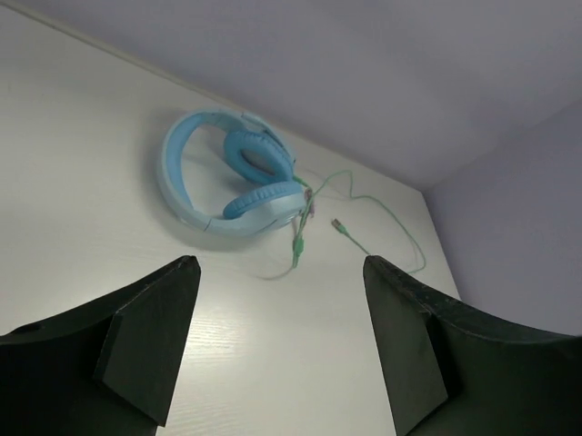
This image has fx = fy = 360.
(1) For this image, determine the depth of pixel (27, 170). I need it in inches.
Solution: ~14.5 in
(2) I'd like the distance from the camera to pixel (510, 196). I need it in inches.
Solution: ~32.4 in
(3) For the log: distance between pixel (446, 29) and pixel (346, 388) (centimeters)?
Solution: ~58.4 cm
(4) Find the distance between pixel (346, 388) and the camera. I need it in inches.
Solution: ~19.6 in
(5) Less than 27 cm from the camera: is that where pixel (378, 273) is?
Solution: Yes
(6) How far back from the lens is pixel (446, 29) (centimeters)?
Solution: ~57.8 cm
